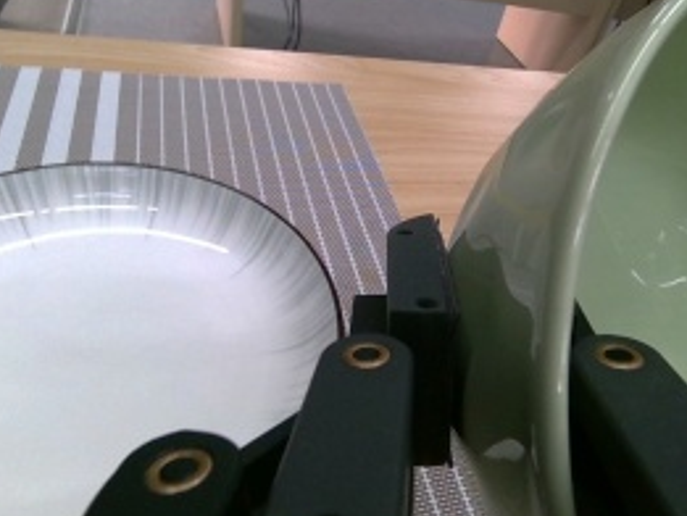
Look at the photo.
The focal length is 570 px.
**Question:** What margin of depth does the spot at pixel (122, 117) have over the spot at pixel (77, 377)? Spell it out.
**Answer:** Thirteen centimetres

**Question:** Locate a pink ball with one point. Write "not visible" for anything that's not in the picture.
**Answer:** not visible

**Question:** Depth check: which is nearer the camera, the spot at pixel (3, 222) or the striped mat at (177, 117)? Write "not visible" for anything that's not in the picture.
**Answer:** The spot at pixel (3, 222)

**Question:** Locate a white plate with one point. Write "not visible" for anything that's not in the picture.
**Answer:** (59, 340)

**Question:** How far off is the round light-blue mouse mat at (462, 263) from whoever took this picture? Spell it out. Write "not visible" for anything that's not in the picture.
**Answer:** not visible

